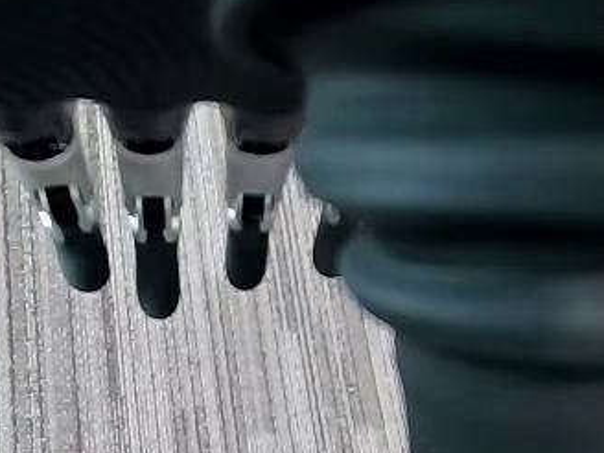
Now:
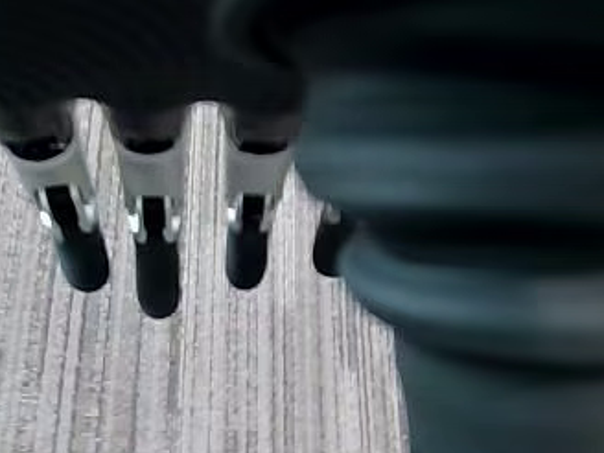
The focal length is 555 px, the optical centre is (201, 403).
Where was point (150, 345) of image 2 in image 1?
[83, 335]
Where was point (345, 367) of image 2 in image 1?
[284, 328]
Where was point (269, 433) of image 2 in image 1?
[217, 406]
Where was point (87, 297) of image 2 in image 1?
[10, 295]
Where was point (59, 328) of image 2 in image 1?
out of view
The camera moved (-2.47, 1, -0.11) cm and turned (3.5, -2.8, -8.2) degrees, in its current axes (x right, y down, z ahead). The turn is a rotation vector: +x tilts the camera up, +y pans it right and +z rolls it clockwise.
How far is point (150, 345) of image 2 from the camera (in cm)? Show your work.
In image 1: (83, 335)
Lens distortion: small
Without the rotation = (83, 335) rotated by (-3.5, 2.8, 8.2) degrees = (120, 356)
Disparity in x = 120 - 150 = -30 px
Pixels from centre = 120 - 201 = -81 px
Depth = (focal length * move right - pixels from centre * move ahead) / disparity = (555 * (-2.47) - (-81) * (-0.11)) / (-30) = (-1370.85 - 8.91) / (-30) = -1379.76 / (-30) = 46.0 cm
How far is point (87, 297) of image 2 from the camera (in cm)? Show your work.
In image 1: (10, 295)
Lens distortion: small
Without the rotation = (10, 295) rotated by (-3.5, 2.8, 8.2) degrees = (56, 308)
Disparity in x = 56 - 87 = -31 px
Pixels from centre = 56 - 201 = -145 px
Depth = (focal length * move right - pixels from centre * move ahead) / disparity = (555 * (-2.47) - (-145) * (-0.11)) / (-31) = (-1370.85 - 15.95) / (-31) = -1386.8 / (-31) = 44.7 cm
